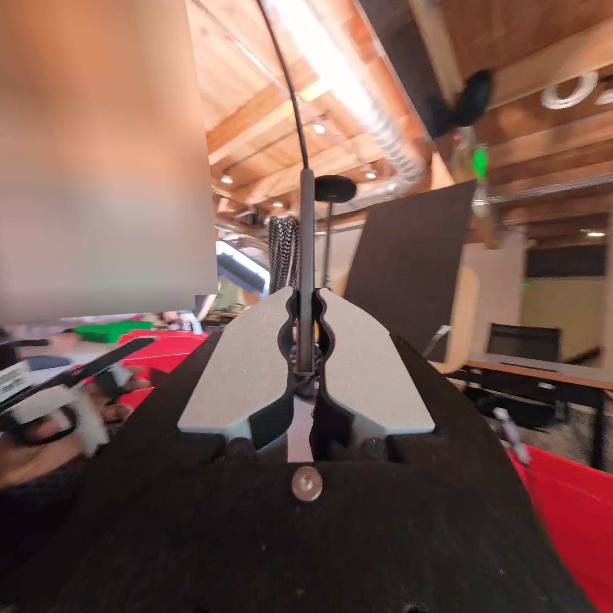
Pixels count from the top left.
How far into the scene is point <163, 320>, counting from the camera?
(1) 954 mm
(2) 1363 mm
(2)
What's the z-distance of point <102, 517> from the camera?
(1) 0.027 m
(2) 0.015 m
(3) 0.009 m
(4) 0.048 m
(4)
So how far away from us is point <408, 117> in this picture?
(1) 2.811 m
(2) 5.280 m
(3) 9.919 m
(1)
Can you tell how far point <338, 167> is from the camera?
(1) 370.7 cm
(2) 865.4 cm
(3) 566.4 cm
(1)
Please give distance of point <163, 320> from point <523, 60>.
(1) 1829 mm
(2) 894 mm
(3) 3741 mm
(3)
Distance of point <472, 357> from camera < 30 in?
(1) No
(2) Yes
(1)
